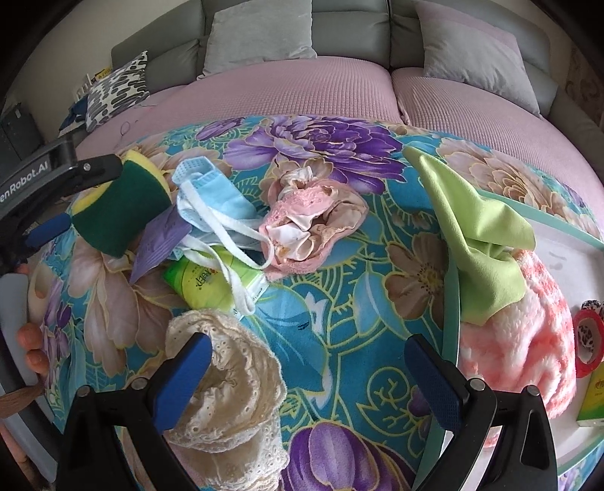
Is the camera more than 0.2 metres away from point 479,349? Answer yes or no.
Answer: no
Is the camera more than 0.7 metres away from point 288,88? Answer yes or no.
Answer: no
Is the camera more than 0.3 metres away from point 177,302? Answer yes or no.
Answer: no
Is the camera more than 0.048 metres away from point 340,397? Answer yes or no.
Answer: yes
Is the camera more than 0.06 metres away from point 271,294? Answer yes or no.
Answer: yes
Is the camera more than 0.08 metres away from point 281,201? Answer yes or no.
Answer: yes
